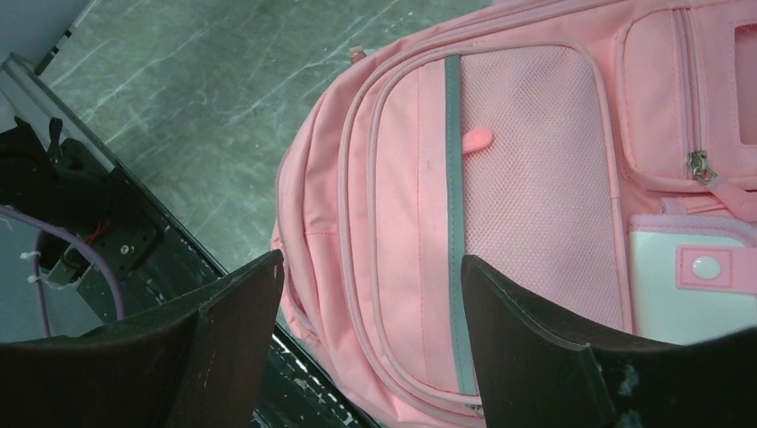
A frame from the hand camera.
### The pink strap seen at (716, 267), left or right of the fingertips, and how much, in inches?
7.4 inches right

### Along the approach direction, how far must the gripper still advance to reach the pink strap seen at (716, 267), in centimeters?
3.2 centimeters

